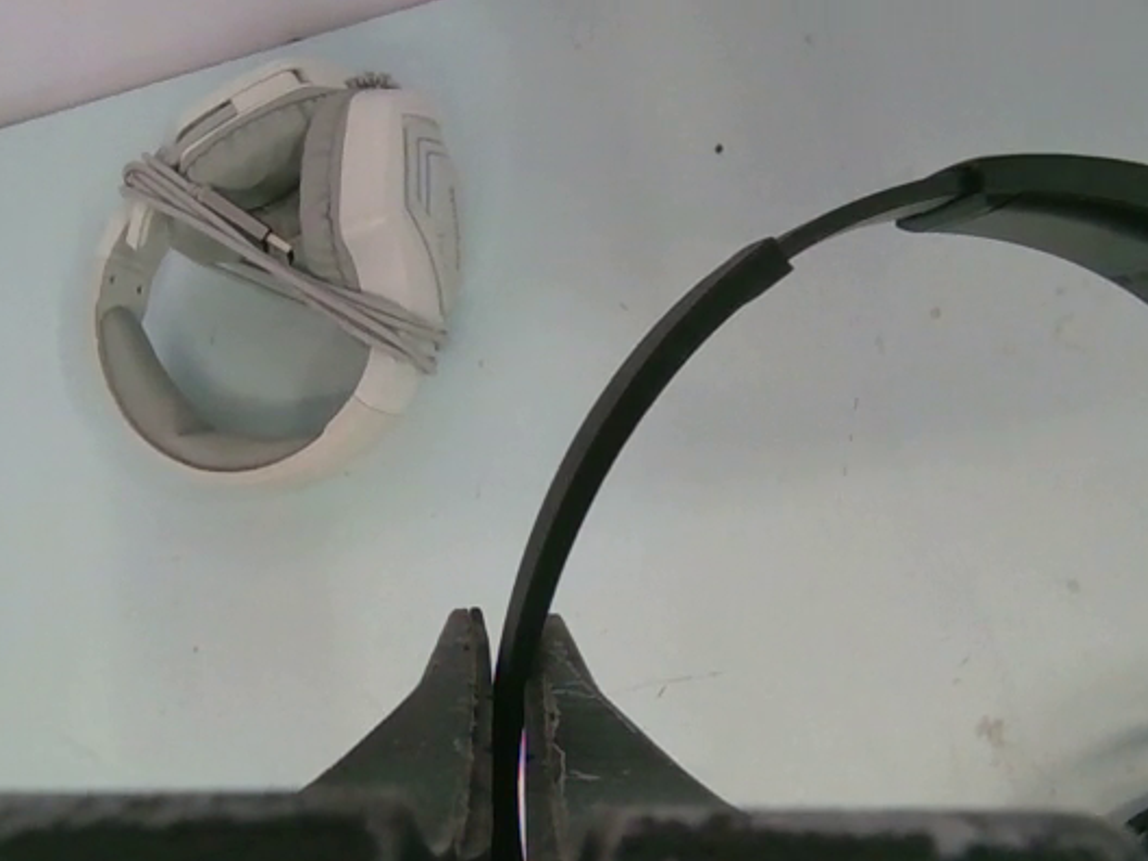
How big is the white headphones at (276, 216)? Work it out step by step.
Real size ≈ 18.8 cm
Opposite edges: (276, 64), (276, 481)
Apparent size = 481 − 64 = 417 px
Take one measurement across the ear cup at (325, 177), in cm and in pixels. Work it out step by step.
Real size ≈ 7.9 cm
Opposite edges: (325, 99), (327, 279)
Apparent size = √((327 − 325)² + (279 − 99)²) = 180 px
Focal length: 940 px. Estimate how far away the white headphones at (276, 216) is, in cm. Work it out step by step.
Depth = focal length × real size ÷ apparent size = 940 × 18.8 ÷ 417 = 42.4 cm
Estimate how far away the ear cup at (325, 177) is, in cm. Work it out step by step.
Depth = focal length × real size ÷ apparent size = 940 × 7.9 ÷ 180 = 41.3 cm
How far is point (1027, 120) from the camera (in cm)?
44.0
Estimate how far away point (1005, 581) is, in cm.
39.8
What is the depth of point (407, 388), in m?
0.43
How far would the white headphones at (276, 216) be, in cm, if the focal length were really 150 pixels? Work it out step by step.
Depth = focal length × real size ÷ apparent size = 150 × 18.8 ÷ 417 = 6.8 cm
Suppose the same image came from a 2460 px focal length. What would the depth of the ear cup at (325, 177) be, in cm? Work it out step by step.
Depth = focal length × real size ÷ apparent size = 2460 × 7.9 ÷ 180 = 108.0 cm
